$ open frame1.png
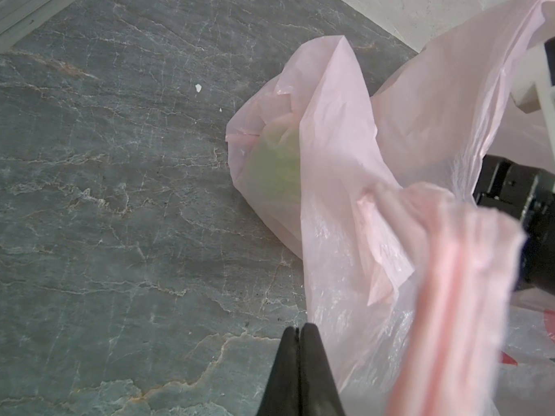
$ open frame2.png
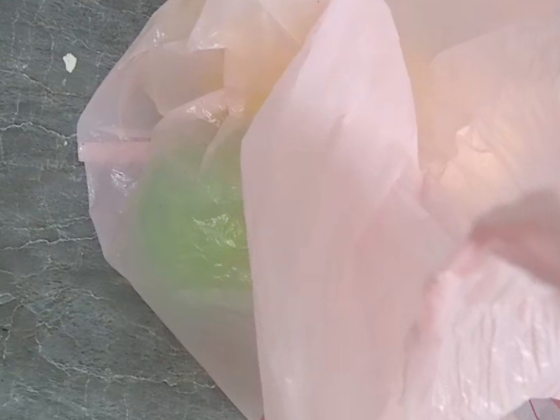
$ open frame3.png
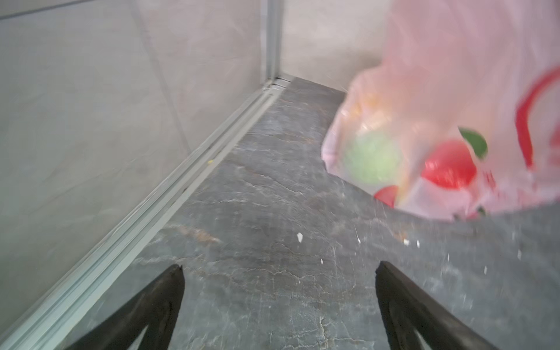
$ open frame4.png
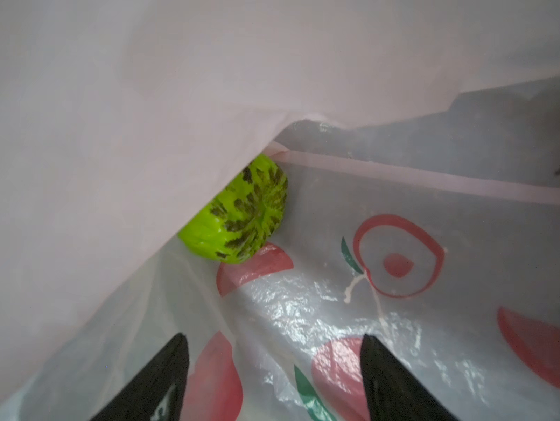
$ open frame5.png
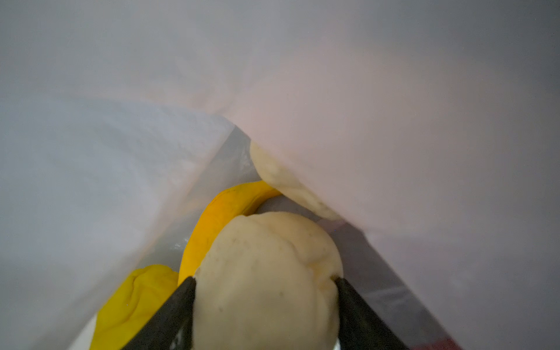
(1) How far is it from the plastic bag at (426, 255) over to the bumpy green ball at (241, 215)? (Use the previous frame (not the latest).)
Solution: 11.3 centimeters
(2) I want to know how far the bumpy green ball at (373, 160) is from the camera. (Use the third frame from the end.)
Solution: 24.0 centimeters
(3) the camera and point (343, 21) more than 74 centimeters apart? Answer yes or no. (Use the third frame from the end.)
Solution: No
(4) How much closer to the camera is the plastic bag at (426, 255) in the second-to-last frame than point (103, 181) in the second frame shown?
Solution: 12.3 centimeters
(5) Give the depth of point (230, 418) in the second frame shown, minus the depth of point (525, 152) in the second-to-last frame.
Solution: 10.0 centimeters
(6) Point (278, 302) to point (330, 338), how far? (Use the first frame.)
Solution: 12.4 centimeters
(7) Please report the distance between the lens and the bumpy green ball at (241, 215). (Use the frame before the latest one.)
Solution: 13.0 centimeters
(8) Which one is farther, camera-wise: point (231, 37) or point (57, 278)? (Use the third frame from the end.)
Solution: Point (231, 37)
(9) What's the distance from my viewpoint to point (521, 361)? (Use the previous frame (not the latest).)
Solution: 12.4 centimeters
